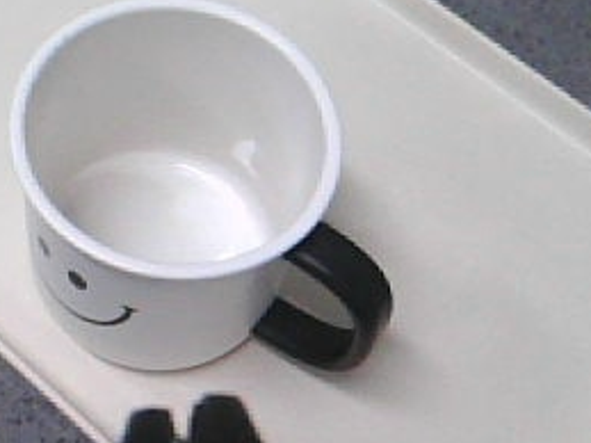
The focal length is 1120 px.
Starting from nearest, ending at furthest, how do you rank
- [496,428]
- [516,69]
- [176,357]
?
[176,357] → [496,428] → [516,69]

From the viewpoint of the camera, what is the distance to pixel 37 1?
17.01 inches

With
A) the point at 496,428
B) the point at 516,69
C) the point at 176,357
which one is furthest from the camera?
the point at 516,69

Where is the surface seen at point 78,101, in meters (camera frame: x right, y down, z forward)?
(-0.068, -0.038, 0.347)

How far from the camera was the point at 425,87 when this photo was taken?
0.443m

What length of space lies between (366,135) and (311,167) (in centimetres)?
10.6

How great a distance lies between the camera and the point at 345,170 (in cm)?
41.9

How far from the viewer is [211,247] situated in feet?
1.251

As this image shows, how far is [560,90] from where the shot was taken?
0.438 m

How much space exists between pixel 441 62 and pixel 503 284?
96mm

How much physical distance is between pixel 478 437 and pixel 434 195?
90 mm

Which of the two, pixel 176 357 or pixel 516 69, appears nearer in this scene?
pixel 176 357

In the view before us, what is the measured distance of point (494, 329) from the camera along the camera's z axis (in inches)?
15.72

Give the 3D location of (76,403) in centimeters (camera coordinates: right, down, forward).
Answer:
(-7.0, 5.8, 35.7)

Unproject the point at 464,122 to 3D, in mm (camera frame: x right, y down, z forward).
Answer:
(64, -38, 438)

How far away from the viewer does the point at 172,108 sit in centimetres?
37.2

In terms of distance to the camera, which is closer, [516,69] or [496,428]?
[496,428]

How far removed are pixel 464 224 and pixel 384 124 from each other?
4.9 centimetres

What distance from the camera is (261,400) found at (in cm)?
37.1

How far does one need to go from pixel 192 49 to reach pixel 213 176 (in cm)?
6.2

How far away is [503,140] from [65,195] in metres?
0.169

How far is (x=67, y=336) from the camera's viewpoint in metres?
0.368
